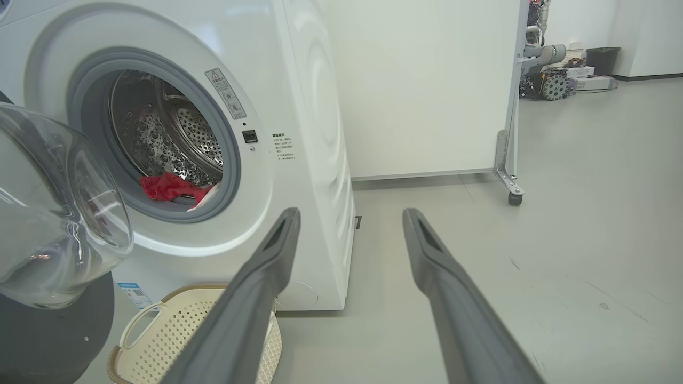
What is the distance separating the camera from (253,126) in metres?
0.416

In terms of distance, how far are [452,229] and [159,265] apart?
0.811 metres

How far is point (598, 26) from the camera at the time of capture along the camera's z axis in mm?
1957

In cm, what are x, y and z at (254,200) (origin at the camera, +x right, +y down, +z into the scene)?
(-16.3, -1.8, 48.8)

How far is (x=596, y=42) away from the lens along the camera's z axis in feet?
6.602

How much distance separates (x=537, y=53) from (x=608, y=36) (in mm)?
674

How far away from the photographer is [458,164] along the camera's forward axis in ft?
3.228

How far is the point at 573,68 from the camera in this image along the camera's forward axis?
1962 millimetres

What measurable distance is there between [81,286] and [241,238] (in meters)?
0.246

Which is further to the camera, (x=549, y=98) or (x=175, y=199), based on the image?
(x=549, y=98)

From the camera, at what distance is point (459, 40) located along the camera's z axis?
2.463ft

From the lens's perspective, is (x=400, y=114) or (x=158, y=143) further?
(x=400, y=114)

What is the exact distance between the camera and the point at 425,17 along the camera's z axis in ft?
2.389

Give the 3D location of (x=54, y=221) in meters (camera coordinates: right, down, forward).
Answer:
(-0.358, 0.014, 0.308)

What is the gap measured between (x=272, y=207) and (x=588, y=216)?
95.0cm

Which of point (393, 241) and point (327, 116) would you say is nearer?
point (327, 116)

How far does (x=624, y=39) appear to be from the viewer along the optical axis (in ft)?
6.090

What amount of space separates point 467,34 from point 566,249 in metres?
0.667

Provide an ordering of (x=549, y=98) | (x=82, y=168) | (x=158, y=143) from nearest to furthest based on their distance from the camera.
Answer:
(x=82, y=168) → (x=158, y=143) → (x=549, y=98)

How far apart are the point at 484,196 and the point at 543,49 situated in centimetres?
185.7

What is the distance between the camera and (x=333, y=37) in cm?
78.1

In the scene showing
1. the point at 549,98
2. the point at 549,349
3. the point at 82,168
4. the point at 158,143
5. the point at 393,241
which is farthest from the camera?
the point at 549,98

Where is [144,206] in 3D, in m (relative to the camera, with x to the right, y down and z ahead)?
(-0.398, -0.008, 0.519)
